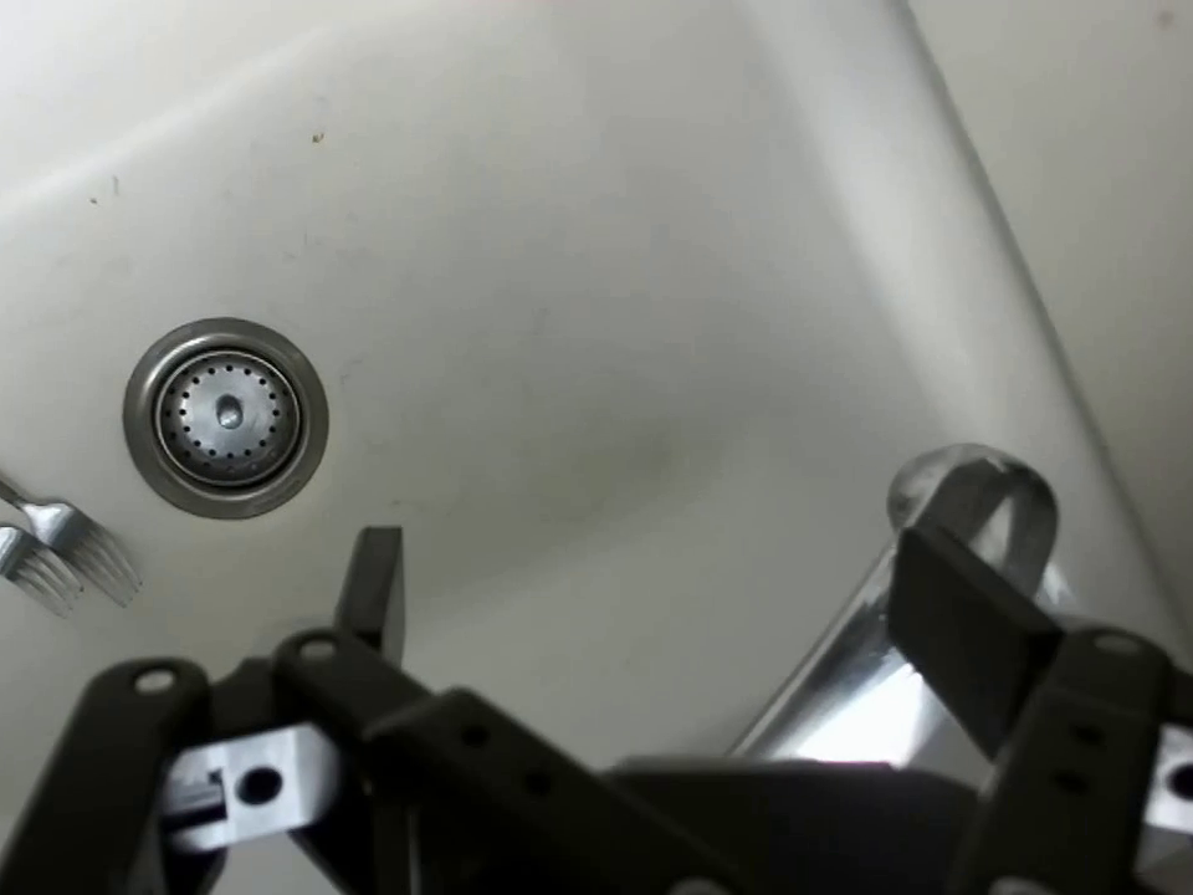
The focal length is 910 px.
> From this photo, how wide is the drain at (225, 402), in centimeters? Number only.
11.3
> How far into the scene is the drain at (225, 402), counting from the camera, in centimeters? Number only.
51.8
